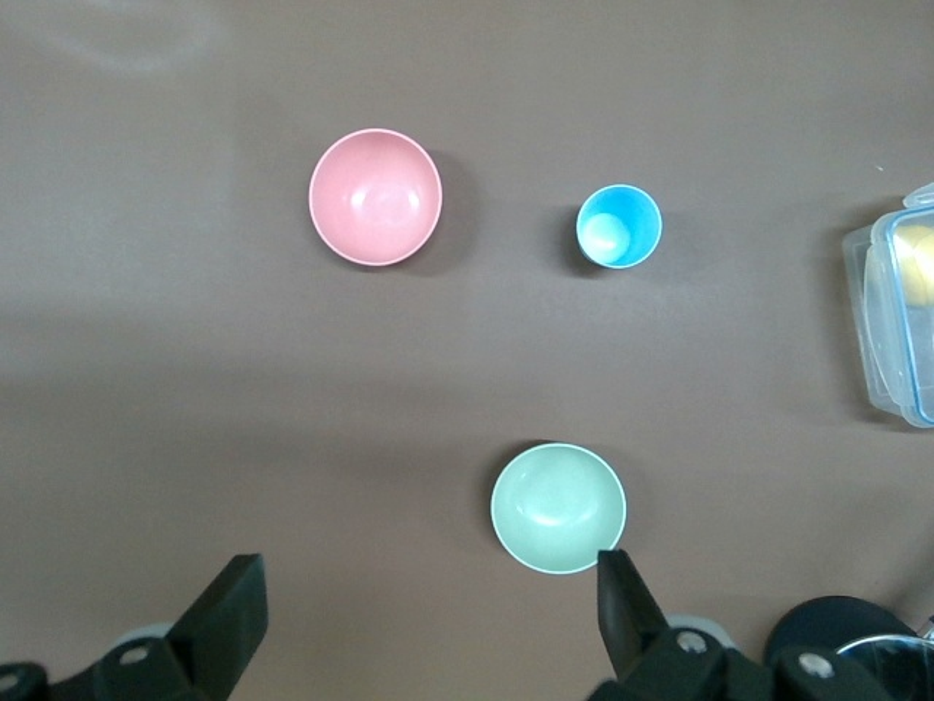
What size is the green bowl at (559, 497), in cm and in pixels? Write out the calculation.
True size: about 13.7 cm
Opposite edges: (492, 508), (625, 508)
Size in pixels = 625 - 492 = 133 px
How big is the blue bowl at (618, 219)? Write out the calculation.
True size: about 8.4 cm
Opposite edges: (577, 226), (661, 226)
Size in pixels = 661 - 577 = 84 px
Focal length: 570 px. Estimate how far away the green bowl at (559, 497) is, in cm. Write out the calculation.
Depth = focal length * true size / size in pixels = 570 * 13.7 / 133 = 58.7 cm
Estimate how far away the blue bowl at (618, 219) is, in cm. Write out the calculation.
Depth = focal length * true size / size in pixels = 570 * 8.4 / 84 = 57.0 cm
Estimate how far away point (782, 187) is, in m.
0.585
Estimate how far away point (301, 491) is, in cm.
64.5
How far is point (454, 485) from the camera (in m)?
0.632
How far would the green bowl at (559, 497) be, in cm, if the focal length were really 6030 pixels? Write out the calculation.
Depth = focal length * true size / size in pixels = 6030 * 13.7 / 133 = 621.1 cm
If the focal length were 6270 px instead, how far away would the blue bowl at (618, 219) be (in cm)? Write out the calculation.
Depth = focal length * true size / size in pixels = 6270 * 8.4 / 84 = 627.0 cm
